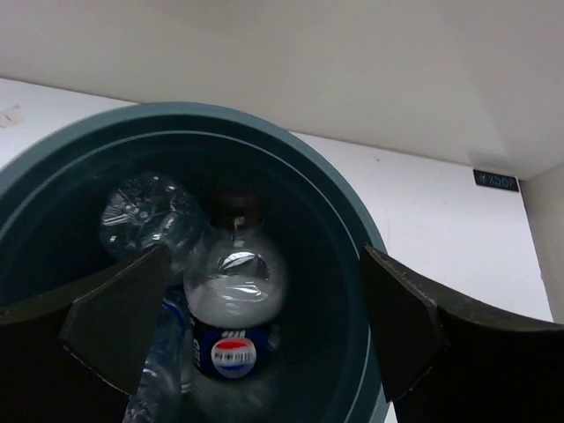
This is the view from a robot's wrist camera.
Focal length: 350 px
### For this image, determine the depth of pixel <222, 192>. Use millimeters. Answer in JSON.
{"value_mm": 278}

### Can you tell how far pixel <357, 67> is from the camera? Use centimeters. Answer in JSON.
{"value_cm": 41.1}

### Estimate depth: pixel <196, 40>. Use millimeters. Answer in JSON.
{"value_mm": 380}

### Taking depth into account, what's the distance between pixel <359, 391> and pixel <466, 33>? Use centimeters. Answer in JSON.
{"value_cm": 36.8}

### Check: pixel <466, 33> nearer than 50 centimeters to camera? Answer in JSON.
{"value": true}

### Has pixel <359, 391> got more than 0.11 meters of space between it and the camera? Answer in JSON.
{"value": true}

